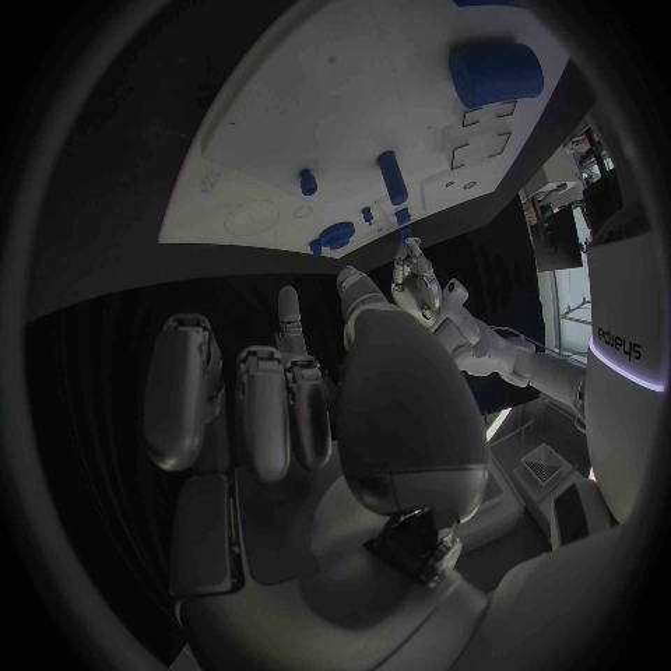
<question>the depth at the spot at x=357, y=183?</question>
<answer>I'd say 16.3cm.</answer>
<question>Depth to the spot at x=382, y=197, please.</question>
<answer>The depth is 23.0cm.</answer>
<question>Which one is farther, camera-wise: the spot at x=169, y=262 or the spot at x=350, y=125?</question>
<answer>It would be the spot at x=169, y=262.</answer>
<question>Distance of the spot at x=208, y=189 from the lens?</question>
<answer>That's 11.6cm.</answer>
